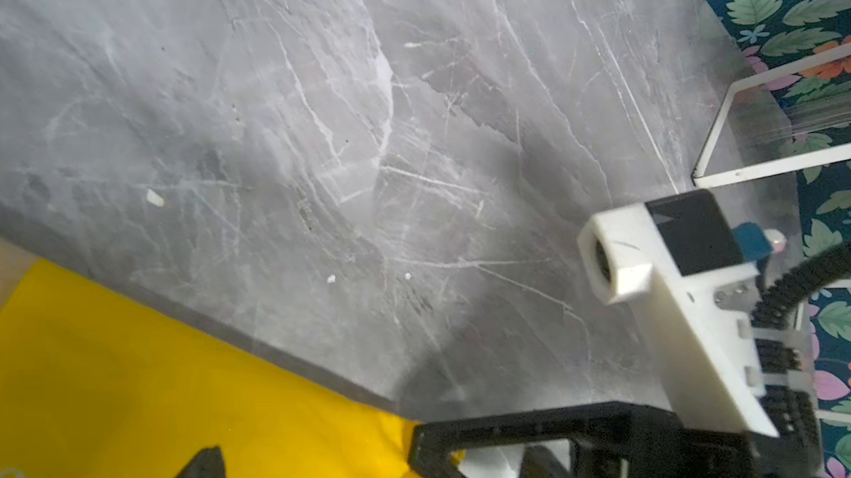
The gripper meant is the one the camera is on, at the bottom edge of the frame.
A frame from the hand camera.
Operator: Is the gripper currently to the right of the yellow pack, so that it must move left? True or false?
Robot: True
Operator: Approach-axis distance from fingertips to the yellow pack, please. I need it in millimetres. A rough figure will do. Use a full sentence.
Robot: The gripper's remaining advance to be level with the yellow pack is 26 millimetres.
